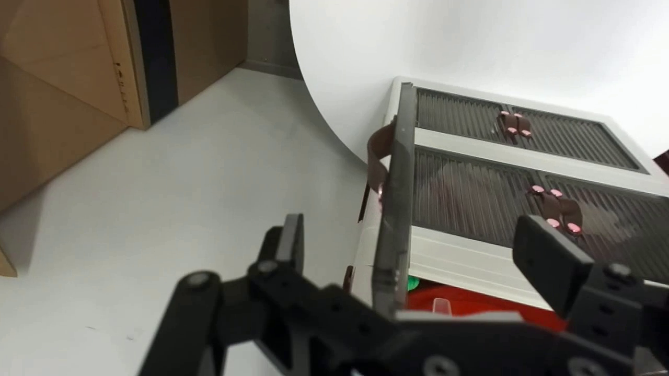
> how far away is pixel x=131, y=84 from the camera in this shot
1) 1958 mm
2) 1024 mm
2
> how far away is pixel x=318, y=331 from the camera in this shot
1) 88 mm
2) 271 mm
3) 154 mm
1
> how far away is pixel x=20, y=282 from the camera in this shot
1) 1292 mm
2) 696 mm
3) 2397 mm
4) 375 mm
2
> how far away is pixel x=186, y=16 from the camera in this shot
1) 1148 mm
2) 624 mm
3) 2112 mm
1
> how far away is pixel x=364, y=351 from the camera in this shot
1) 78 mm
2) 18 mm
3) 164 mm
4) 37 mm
1
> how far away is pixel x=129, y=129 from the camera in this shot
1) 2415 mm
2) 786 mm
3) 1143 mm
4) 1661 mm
3
